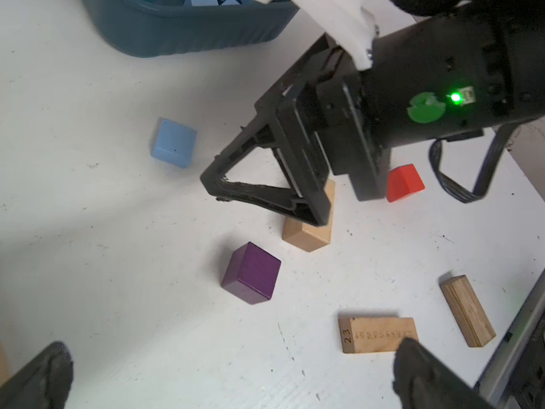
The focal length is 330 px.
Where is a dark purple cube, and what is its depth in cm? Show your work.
Location: (251, 274)
Edges: (239, 297), (266, 252)
Span in the image = √((266 − 239)² + (297 − 252)²) = 52 px
Actual span ≈ 3.6 cm
Depth = focal length × actual span ÷ span in the image = 330 × 3.6 ÷ 52 = 22.8 cm
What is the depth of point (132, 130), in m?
0.27
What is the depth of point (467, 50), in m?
0.13
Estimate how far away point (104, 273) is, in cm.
21.6
